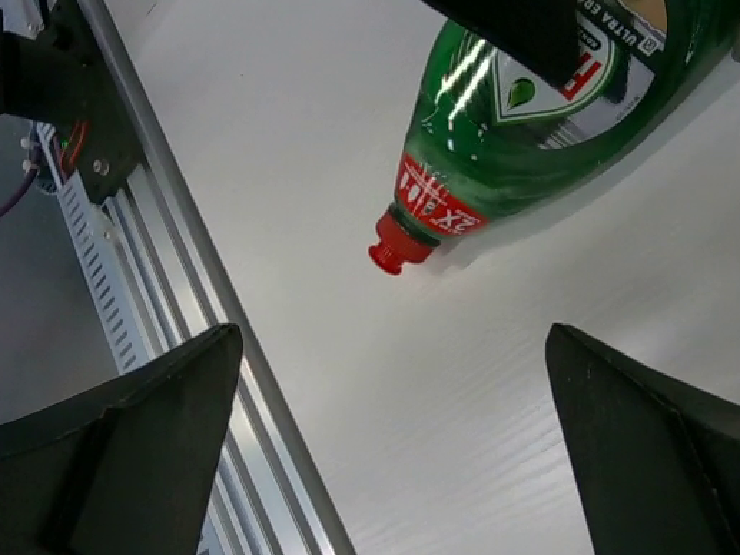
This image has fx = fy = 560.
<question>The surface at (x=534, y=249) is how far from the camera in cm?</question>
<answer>26.1</answer>
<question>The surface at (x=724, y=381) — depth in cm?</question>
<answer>21.5</answer>
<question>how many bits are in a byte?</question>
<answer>eight bits.</answer>
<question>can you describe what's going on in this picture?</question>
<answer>a green bottle with a red cap is lying on its side on a pale surface, with dark gripper fingers reaching in from the bottom corners. along the left there's a metal frame with some black parts and wires next to it.</answer>
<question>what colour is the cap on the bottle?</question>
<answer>the cap is red.</answer>
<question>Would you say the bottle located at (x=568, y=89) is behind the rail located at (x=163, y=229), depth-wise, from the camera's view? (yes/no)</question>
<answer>no</answer>
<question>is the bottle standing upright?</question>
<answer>no, it's lying on its side.</answer>
